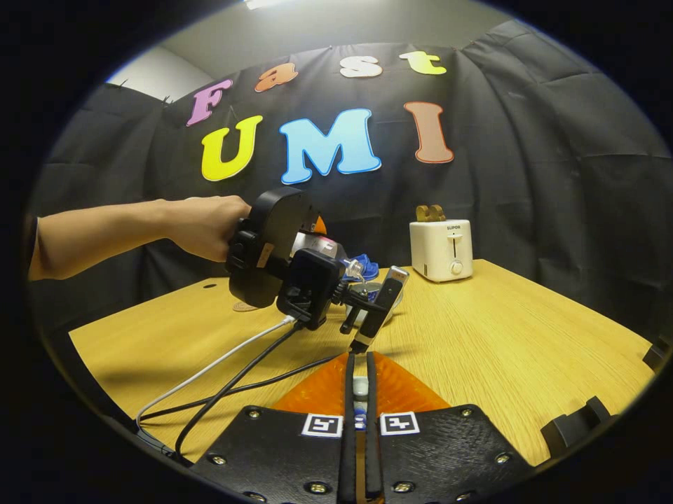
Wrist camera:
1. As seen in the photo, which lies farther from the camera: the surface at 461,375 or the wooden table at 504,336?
the wooden table at 504,336
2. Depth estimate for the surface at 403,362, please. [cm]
21.9 centimetres
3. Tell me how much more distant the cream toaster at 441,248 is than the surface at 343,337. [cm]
17.4 centimetres
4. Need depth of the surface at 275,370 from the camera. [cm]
23.0 centimetres
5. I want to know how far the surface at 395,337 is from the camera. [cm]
28.2 centimetres
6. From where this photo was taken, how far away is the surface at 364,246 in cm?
74.3 centimetres
